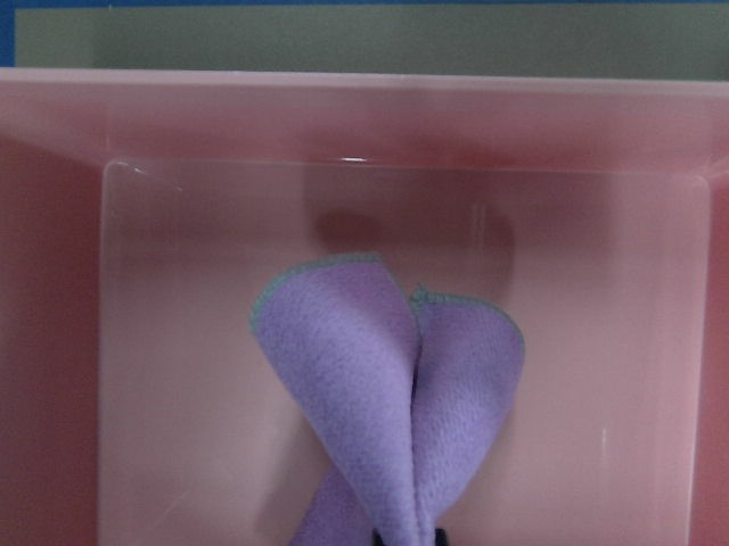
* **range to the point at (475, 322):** 22.3 cm.
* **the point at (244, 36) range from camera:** 26.4 cm.
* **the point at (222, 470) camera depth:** 27.0 cm.
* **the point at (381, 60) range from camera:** 26.0 cm.
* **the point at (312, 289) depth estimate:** 18.5 cm.
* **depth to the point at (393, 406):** 17.6 cm.
